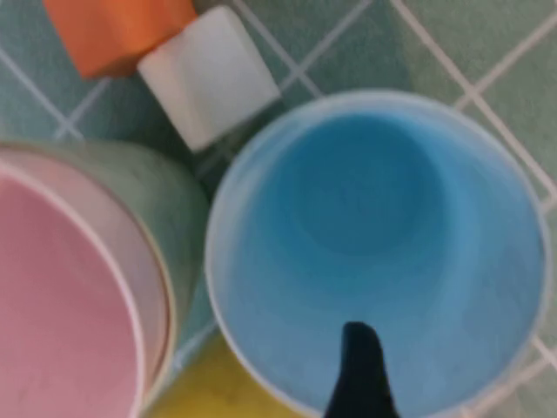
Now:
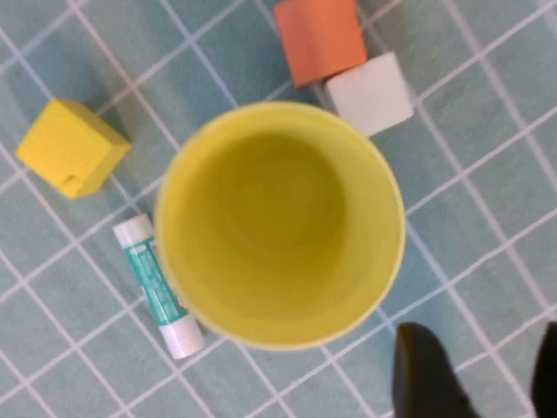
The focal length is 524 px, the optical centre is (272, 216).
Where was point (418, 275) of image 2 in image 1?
hidden
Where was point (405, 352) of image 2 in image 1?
on the gripper
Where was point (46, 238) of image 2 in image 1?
out of view
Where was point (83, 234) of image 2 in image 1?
out of view
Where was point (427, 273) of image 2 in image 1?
hidden
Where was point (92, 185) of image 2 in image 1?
out of view
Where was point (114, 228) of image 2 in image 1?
out of view
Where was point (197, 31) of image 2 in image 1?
out of view
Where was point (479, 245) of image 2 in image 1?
hidden
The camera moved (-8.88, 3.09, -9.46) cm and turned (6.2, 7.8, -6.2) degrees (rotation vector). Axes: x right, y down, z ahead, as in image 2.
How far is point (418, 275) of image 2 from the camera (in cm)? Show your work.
Match in image 1: hidden, so can't triangulate
Depth by eye ~ 30.5 cm
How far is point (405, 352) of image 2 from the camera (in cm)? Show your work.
Match in image 1: it moves with the camera, so can't triangulate
Depth by eye ~ 9.7 cm
